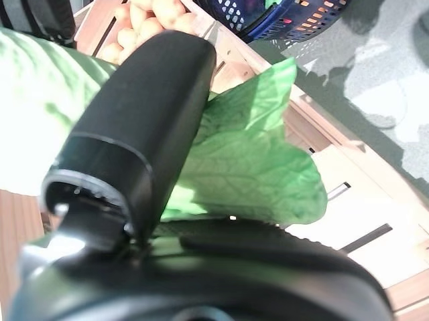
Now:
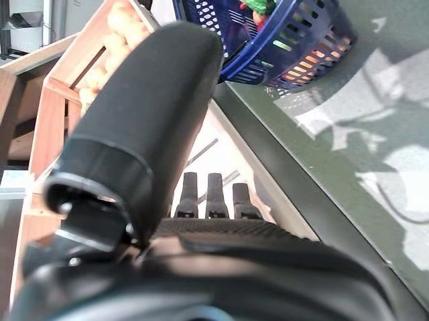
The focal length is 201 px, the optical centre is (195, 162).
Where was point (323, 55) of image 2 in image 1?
[332, 4]
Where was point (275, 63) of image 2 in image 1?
[293, 18]
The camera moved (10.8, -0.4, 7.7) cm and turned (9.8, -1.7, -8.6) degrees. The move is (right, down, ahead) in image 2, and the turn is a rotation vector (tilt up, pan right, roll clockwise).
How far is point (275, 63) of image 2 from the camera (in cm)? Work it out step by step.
In image 1: (293, 18)
Lens distortion: small
Without the rotation = (293, 18) rotated by (-9.8, 1.7, 8.6) degrees = (308, 78)
Disparity in x = 308 - 275 = 33 px
Pixels from centre = 308 - 195 = 113 px
Depth = (focal length * move right - pixels from centre * move ahead) / disparity = (201 * 10.8 - 113 * 7.7) / 33 = (2170.8 - 870.1) / 33 = 1300.7 / 33 = 39.4 cm
